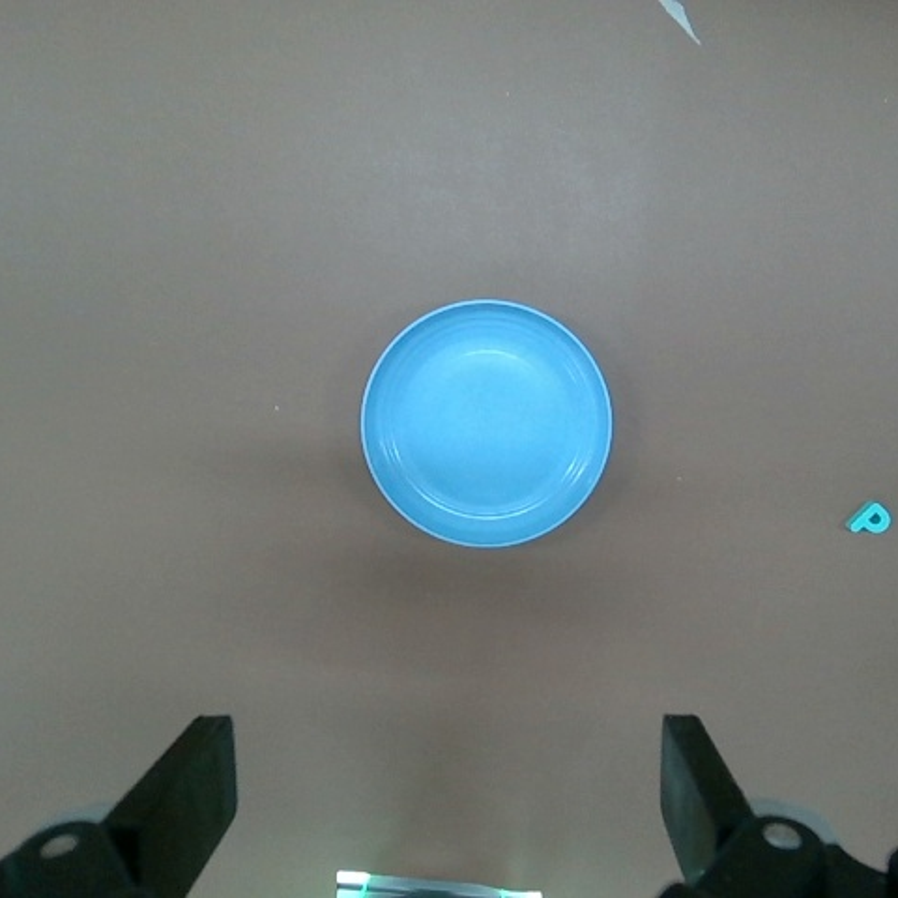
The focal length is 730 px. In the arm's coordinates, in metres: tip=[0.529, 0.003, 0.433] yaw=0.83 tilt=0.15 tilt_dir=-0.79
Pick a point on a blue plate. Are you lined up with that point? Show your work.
Blue plate: pixel (487, 403)
Where the gripper would land: (486, 407)
Error right in the image ≈ 0.001 m
Error up in the image ≈ 0.004 m
Image right, in the arm's axes = (cos(yaw), sin(yaw)) = (cos(0.83), sin(0.83)) = (0.675, 0.738)
Image up, in the arm's axes = (-sin(yaw), cos(yaw)) = (-0.738, 0.675)
Move = error right · image right + error up · image up = 0.001 · (0.675, 0.738) + 0.004 · (-0.738, 0.675) = (-0.002, 0.003) m
New position = tip + move = (0.529, 0.003) + (-0.002, 0.003) = (0.527, 0.006) m
Length of the move = √((-0.002)² + 0.003²) = 0.004 m
Lined up (within 0.02 m)? 0.004 < 0.02, so yes
